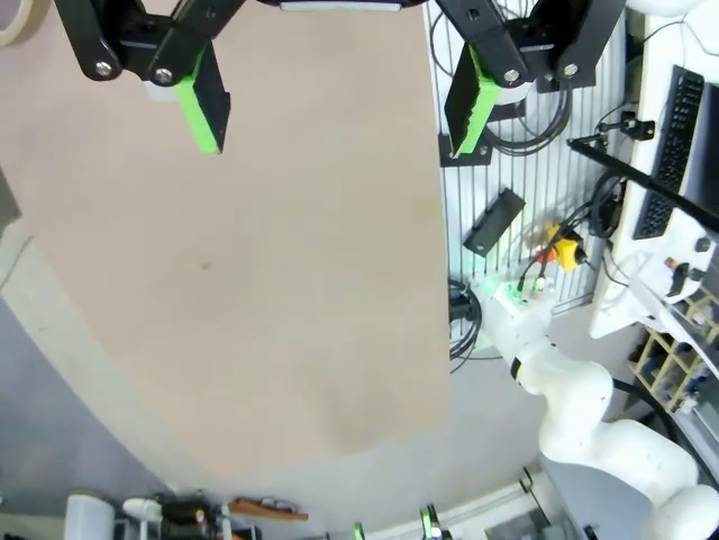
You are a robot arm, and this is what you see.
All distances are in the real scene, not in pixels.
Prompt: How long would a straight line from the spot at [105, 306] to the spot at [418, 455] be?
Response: approx. 2.68 m

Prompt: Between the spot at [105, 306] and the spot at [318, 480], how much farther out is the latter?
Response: approx. 2.07 m

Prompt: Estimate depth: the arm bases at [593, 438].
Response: approx. 0.63 m

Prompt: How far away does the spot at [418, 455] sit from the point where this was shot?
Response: approx. 2.71 m

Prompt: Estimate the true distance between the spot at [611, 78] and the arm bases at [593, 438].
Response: approx. 0.73 m

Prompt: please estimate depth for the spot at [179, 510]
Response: approx. 2.35 m

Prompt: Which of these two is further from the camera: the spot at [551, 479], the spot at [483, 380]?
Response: the spot at [551, 479]

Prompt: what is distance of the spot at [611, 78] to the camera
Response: approx. 0.68 m

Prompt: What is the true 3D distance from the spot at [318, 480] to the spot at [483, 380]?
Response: approx. 1.37 m

